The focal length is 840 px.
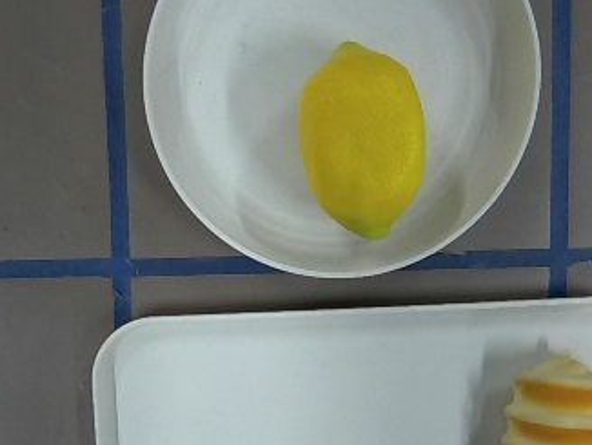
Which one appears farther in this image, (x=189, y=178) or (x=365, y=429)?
(x=365, y=429)

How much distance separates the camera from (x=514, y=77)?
44.7 centimetres

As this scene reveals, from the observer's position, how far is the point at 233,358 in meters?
0.458

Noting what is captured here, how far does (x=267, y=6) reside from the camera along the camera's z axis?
443 millimetres

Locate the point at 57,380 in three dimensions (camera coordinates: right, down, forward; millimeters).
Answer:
(-131, 87, 450)

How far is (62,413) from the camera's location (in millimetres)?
452

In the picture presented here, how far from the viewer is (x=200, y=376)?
0.456 m

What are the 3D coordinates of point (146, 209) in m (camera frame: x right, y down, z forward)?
(-0.080, -0.007, 0.449)

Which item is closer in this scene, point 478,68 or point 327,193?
point 327,193

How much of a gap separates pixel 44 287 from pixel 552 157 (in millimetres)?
282

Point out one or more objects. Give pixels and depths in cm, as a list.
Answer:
- lemon (362, 137): 39.6 cm

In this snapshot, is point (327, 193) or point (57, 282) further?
point (57, 282)

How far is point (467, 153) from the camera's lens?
1.497 ft

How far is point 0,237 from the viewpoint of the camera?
0.441 m

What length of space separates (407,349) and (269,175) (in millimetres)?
122

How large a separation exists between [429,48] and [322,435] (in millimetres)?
216

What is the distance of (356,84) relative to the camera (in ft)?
1.299

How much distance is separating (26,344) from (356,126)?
0.212 m
